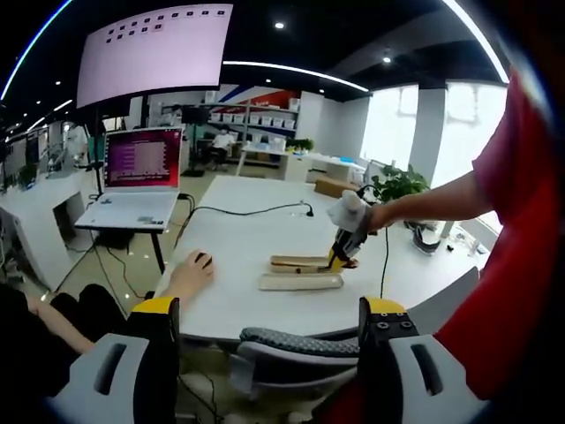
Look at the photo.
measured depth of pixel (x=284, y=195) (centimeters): 111.5
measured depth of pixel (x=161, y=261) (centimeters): 83.6
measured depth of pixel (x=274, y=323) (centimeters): 35.6
